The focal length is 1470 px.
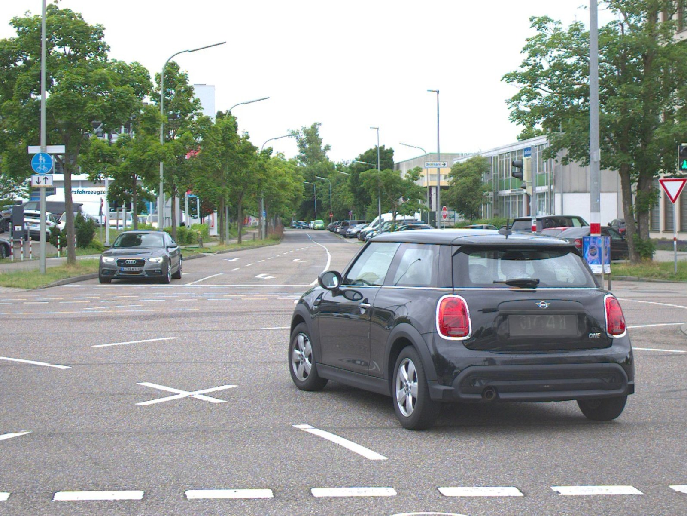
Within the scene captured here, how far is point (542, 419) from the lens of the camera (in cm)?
1115

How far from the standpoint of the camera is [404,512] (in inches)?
308

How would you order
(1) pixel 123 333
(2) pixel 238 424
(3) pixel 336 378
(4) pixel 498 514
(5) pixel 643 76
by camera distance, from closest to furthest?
(4) pixel 498 514
(2) pixel 238 424
(3) pixel 336 378
(1) pixel 123 333
(5) pixel 643 76

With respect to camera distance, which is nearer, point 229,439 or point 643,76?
point 229,439

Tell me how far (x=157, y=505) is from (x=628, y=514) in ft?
8.28

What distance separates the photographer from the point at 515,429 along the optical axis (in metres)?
10.6

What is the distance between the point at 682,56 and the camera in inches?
1709

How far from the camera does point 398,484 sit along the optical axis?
8621 millimetres

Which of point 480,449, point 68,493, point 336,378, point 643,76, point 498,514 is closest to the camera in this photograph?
point 498,514

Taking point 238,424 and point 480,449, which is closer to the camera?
point 480,449

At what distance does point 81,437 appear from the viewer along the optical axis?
10.1 metres

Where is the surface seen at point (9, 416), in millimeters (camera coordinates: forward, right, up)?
(11254, -2548, -1197)

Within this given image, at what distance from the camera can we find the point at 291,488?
8402mm

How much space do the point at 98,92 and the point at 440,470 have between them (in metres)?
39.0

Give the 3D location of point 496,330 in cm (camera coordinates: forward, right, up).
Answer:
(995, 103, -48)

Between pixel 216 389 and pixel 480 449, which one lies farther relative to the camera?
pixel 216 389

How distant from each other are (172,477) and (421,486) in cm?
152

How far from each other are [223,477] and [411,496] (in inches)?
48.9

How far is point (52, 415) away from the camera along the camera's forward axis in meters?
11.3

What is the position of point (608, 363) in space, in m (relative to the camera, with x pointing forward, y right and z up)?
(10.02, 1.81, -0.72)

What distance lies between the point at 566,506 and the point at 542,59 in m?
38.2

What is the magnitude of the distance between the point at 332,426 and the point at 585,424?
1.88 m

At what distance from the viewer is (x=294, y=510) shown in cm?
778
